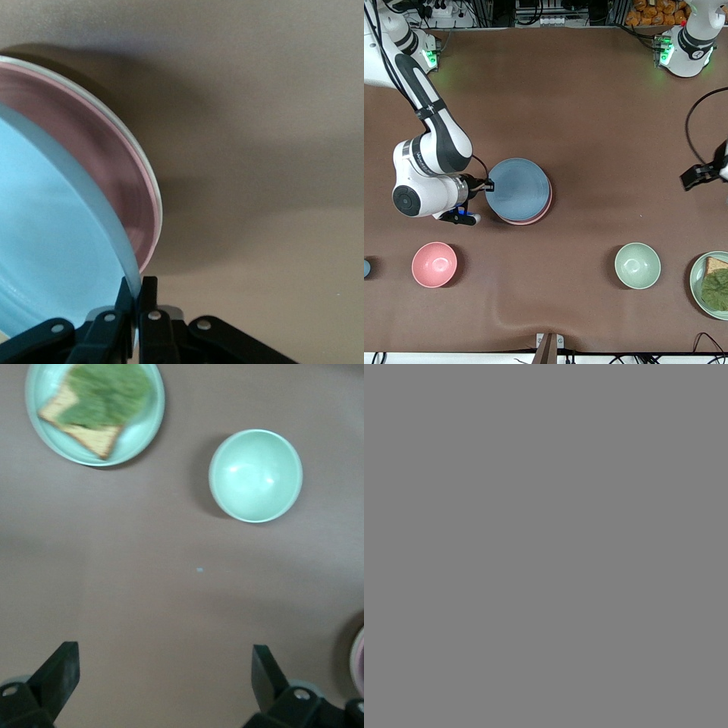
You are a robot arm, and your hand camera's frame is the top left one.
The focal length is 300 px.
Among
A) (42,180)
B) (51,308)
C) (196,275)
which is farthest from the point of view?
(196,275)

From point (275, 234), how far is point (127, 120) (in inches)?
5.42

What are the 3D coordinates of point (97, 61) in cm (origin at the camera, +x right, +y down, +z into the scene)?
(-5.2, -7.4, 17.8)

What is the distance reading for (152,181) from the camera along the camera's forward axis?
177 mm

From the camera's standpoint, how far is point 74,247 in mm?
165

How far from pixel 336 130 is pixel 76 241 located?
16.3 centimetres

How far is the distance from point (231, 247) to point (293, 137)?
0.104 meters

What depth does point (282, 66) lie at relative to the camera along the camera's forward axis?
0.165 metres

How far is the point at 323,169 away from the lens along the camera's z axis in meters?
0.195

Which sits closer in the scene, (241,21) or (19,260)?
(241,21)

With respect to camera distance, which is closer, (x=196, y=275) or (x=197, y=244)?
(x=197, y=244)

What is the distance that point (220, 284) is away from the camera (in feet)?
0.893

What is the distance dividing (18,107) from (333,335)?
32.4cm

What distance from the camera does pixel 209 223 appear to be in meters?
0.235

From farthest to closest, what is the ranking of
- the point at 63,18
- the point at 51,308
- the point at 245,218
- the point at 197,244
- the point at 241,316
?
the point at 241,316, the point at 197,244, the point at 245,218, the point at 51,308, the point at 63,18

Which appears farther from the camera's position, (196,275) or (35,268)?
(196,275)

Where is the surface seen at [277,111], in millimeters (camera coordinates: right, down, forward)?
(56, -42, 179)

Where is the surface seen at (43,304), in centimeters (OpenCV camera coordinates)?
(-9.3, 8.2, 19.1)

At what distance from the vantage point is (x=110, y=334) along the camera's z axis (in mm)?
103

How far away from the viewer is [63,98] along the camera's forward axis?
164 millimetres

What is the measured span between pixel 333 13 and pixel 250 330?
275 mm

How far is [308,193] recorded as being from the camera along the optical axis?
0.206m

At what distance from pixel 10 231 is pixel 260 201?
16.6 centimetres
